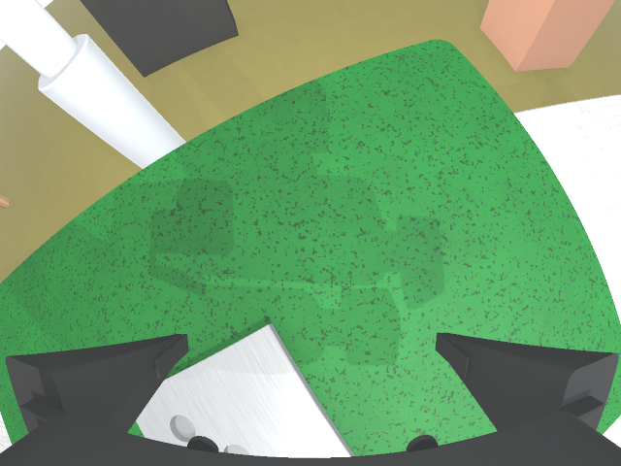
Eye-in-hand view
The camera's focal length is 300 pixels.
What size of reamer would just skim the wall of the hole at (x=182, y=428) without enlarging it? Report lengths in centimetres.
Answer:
2
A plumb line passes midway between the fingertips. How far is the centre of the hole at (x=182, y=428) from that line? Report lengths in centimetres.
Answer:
10
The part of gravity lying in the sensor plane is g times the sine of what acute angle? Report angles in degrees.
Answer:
15
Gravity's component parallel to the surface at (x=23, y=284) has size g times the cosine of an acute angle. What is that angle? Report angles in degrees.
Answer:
90
